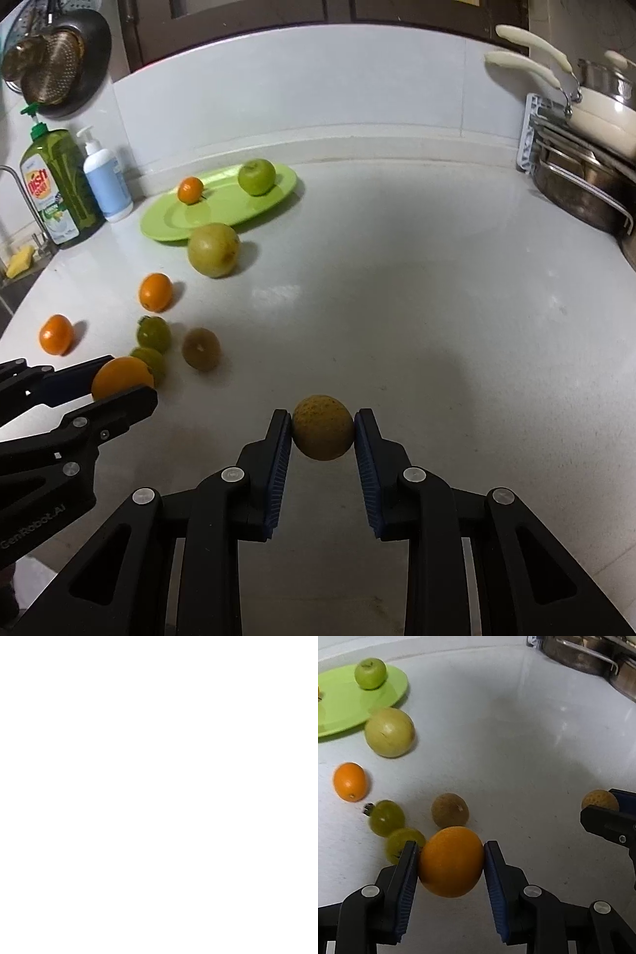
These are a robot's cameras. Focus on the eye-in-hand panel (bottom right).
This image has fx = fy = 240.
Q1. How wide do my fingers need to spread to hold the large orange at pixel (452, 861) in inches? Answer in a sentence.
A1. That'd be about 1.1 inches.

Q2. What distance separates the brownish fruit at pixel (598, 798) from the camera in inches? Answer in a sentence.
A2. I'd say 5.5 inches.

